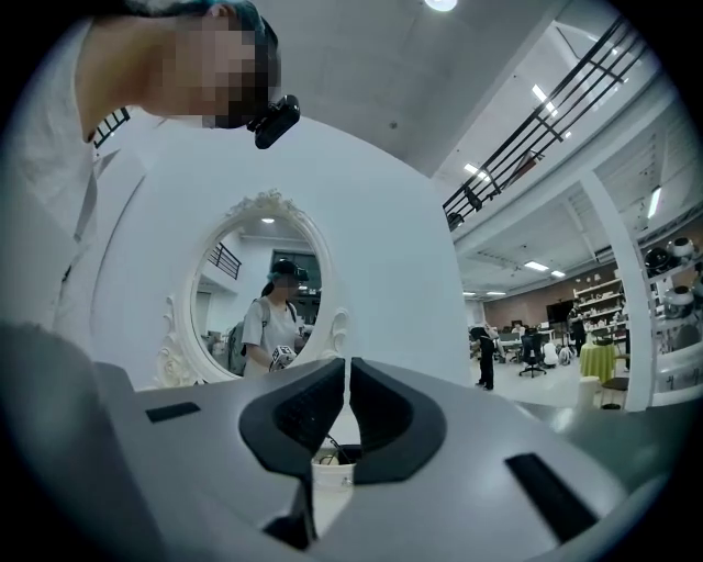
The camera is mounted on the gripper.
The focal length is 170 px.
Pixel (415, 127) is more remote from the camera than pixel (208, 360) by 271 centimeters.
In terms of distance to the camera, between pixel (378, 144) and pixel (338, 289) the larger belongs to pixel (378, 144).
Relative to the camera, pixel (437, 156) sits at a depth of 326 centimeters.
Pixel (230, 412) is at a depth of 4 centimeters.
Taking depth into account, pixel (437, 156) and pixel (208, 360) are 497 centimeters apart.
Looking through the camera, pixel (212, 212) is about 54 centimeters away.
